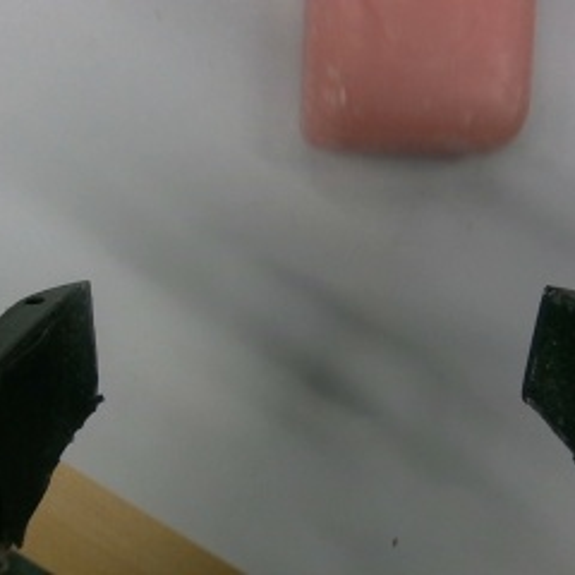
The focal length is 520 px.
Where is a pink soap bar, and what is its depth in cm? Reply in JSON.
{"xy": [415, 63], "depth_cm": 12.2}
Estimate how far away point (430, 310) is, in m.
0.155
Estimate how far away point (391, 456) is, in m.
0.158
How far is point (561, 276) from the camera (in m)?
0.153
